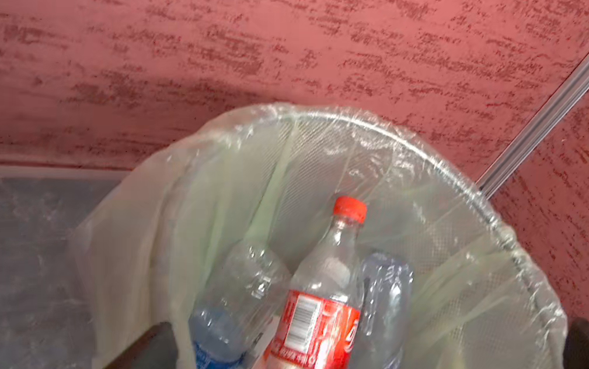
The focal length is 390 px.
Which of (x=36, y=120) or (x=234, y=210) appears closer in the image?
(x=234, y=210)

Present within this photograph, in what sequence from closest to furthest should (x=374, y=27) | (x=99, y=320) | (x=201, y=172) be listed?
(x=99, y=320), (x=201, y=172), (x=374, y=27)

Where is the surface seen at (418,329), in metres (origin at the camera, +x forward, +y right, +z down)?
(0.368, 0.116, 0.122)

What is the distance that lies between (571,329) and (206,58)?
0.46 meters

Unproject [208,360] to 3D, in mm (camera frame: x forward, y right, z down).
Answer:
(371, -66, 132)

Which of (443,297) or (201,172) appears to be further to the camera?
(443,297)

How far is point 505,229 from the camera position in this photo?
0.996 ft

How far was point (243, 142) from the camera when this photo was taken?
0.27 meters

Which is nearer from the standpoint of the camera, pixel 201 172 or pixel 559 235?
pixel 201 172

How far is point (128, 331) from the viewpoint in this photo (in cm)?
18.0

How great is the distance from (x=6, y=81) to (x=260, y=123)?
328 mm

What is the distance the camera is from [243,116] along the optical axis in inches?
10.80

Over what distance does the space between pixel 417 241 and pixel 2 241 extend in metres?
0.42

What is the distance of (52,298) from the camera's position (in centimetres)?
45.9

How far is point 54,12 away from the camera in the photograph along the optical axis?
409mm

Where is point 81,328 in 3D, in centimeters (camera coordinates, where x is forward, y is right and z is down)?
(45.1, -19.7, 12.4)

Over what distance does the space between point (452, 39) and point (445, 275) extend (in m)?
0.35

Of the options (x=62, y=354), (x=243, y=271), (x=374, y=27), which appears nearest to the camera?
(x=243, y=271)

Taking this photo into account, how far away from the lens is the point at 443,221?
340mm

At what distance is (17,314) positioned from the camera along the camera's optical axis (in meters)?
0.44

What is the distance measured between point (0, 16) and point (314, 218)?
1.118 ft

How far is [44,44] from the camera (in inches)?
17.08

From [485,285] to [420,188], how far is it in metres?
0.09
